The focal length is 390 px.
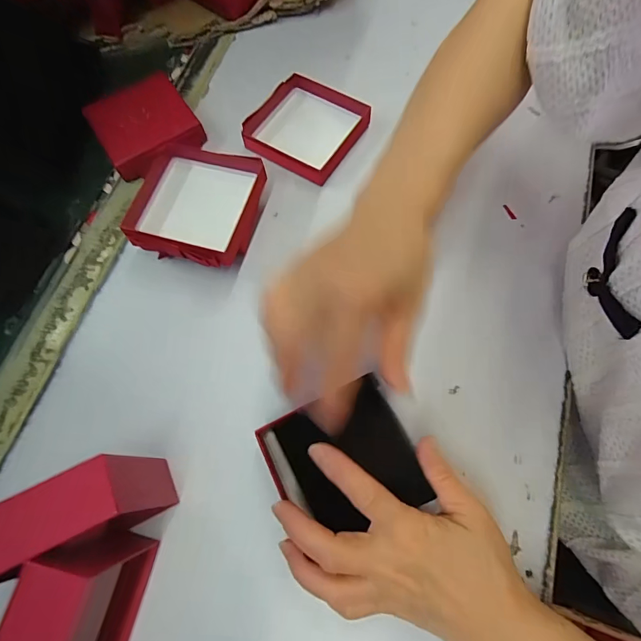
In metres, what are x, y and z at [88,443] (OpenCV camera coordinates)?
(-0.175, 0.093, 0.296)

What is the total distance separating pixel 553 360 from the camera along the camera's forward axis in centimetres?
30.6

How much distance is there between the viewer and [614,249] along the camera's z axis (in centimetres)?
22.9

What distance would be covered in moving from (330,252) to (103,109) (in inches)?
12.50

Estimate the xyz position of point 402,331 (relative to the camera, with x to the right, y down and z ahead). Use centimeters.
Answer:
(4.5, 0.6, 21.7)

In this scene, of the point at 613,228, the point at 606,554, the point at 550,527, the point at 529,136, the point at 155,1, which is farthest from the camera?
the point at 155,1

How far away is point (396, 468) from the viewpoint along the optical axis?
242 mm

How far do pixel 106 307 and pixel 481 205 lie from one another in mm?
343

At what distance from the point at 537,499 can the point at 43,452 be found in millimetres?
359

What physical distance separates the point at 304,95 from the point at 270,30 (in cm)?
12.2

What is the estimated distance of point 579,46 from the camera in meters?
0.22

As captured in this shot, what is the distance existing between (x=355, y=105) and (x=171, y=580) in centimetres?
42.8

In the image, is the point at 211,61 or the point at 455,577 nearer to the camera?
the point at 455,577

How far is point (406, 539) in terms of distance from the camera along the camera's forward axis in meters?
0.22

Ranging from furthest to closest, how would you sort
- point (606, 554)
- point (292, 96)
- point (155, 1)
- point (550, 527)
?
point (155, 1)
point (292, 96)
point (606, 554)
point (550, 527)

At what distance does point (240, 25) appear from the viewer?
1.457ft

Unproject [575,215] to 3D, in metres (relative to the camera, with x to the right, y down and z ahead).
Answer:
(0.226, -0.093, 0.348)

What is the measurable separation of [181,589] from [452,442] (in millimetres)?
214

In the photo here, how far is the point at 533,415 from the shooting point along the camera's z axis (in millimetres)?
294

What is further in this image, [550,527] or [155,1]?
[155,1]

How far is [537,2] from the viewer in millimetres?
215

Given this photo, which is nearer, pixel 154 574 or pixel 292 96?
pixel 154 574

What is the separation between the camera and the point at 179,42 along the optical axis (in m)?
0.45
